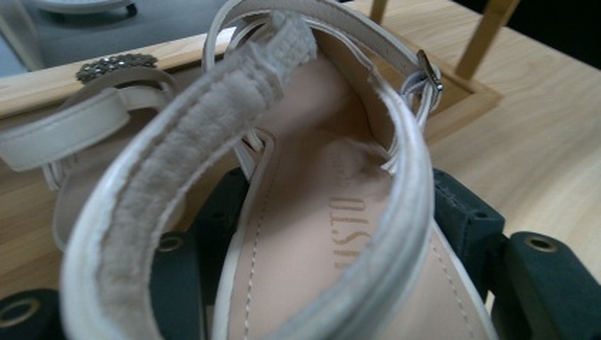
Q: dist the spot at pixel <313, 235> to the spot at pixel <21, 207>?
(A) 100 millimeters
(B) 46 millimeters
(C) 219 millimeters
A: (C) 219 millimeters
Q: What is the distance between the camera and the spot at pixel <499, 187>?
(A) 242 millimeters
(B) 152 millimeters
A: (A) 242 millimeters
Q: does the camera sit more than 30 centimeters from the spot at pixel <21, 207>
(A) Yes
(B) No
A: (B) No
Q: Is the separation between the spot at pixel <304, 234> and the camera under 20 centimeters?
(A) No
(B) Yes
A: (B) Yes
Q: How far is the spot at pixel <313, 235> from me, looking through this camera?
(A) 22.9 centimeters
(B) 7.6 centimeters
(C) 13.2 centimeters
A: (B) 7.6 centimeters
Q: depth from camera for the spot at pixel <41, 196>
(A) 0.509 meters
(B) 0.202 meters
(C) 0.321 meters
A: (B) 0.202 meters
